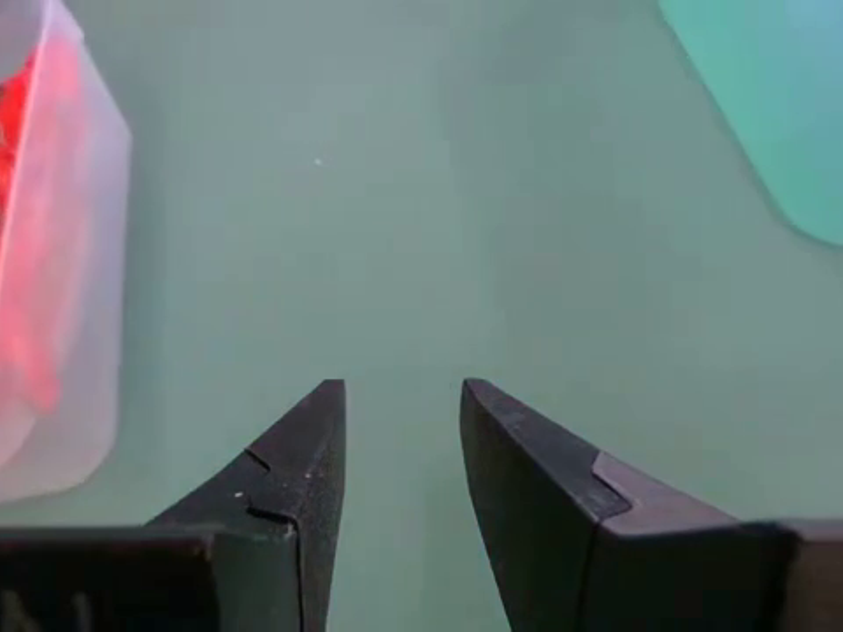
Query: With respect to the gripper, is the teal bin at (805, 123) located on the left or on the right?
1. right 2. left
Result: 1. right
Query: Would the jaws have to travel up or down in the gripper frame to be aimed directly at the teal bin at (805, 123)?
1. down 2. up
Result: 2. up
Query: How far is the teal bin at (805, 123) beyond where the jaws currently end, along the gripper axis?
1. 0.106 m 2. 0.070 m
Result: 2. 0.070 m
